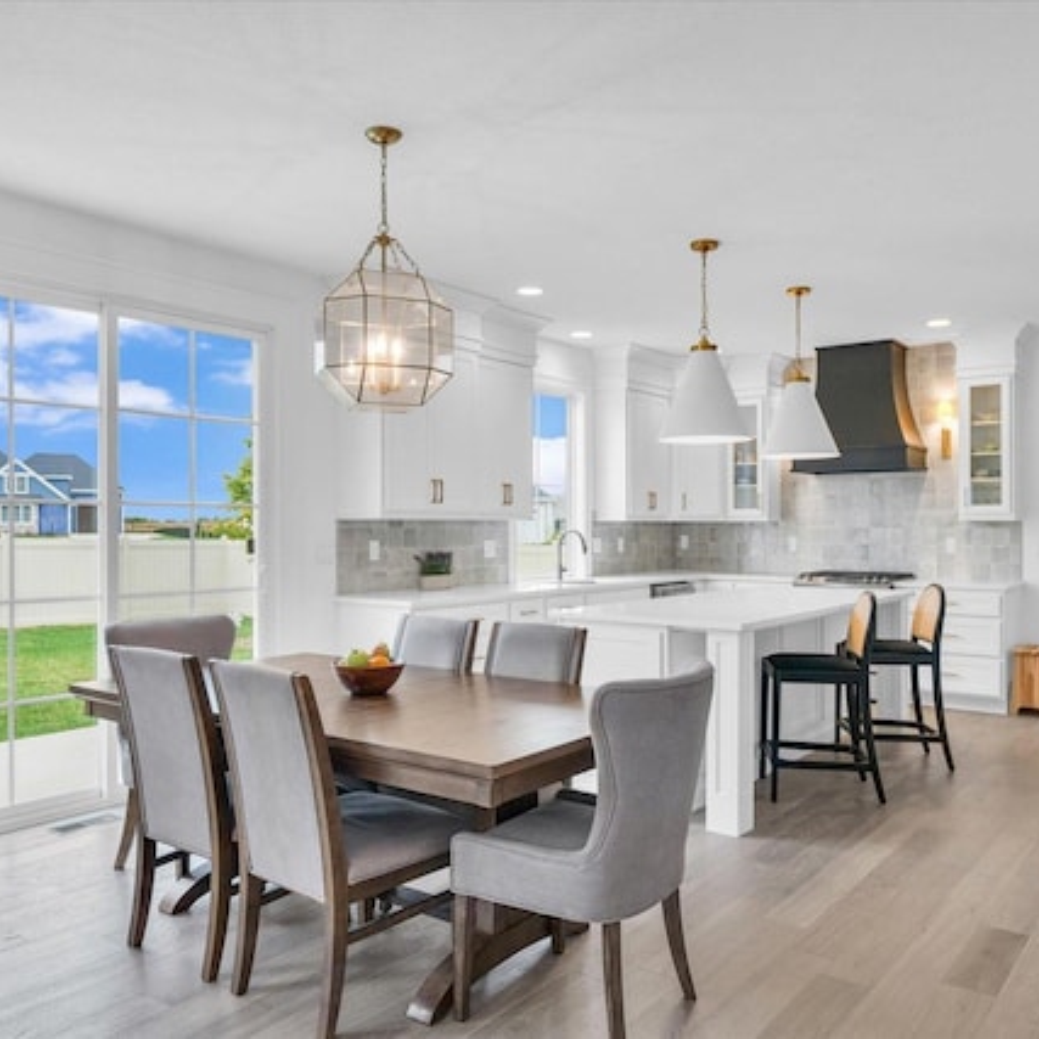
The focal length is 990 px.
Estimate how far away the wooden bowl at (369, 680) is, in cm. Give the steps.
Edges: (335, 671), (404, 669)
True size: about 20.9 cm
Size in pixels = sqrt((404 - 335)^2 + (671 - 669)^2) = 69 px
Distance = focal length * true size / size in pixels = 990 * 20.9 / 69 = 299.9 cm
